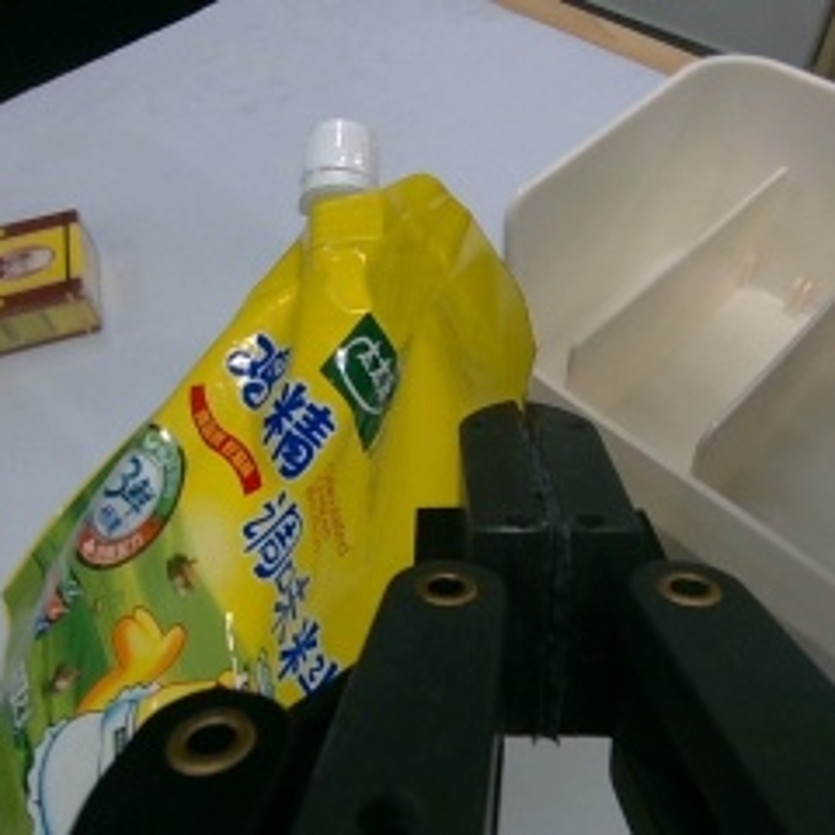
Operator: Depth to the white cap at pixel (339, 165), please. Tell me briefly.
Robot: Somewhere near 19.0 cm.
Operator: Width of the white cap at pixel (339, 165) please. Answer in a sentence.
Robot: That'd be about 1.9 cm.
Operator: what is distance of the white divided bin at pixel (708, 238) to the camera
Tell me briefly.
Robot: 25.8 cm.
